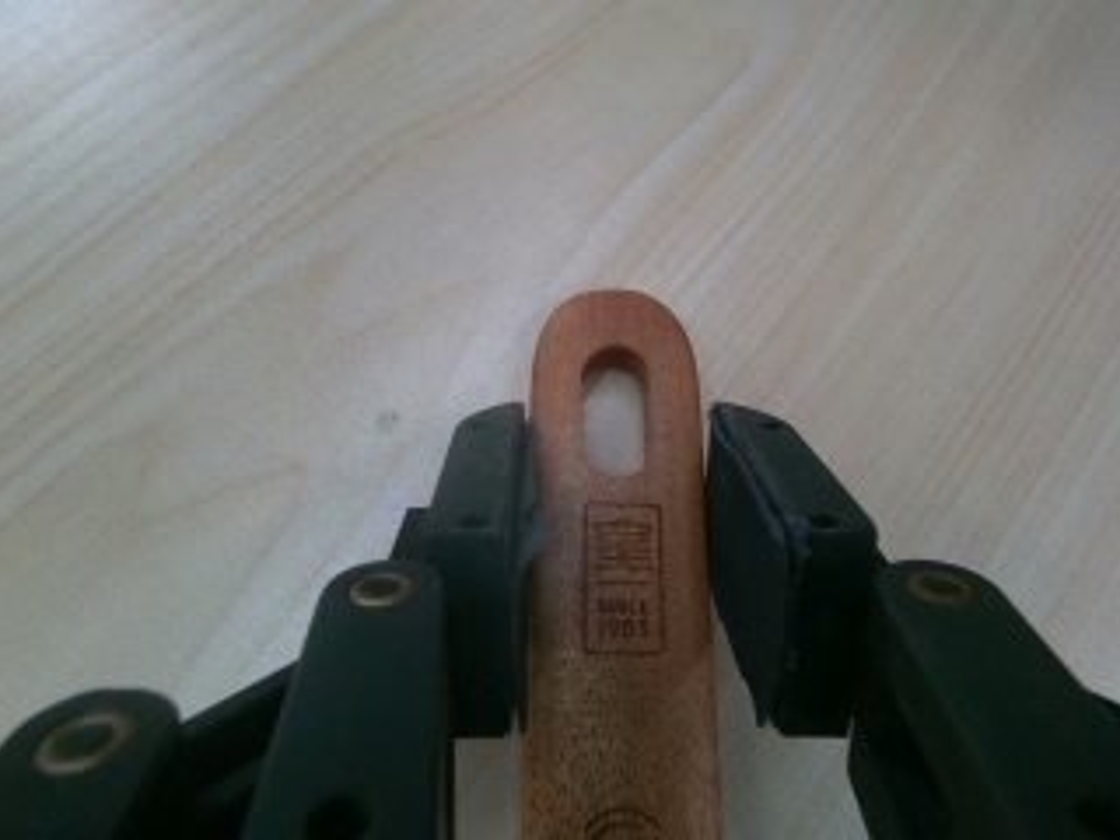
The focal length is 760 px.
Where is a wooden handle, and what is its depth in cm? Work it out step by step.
Position in the image: (621, 579)
Opposite edges: (537, 565), (705, 565)
Size in the image = 705 - 537 = 168 px
Actual size ≈ 1.9 cm
Distance = focal length × actual size / size in the image = 760 × 1.9 / 168 = 8.6 cm
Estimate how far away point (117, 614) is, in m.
0.10
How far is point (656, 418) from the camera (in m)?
0.10
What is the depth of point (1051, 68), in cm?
15.0
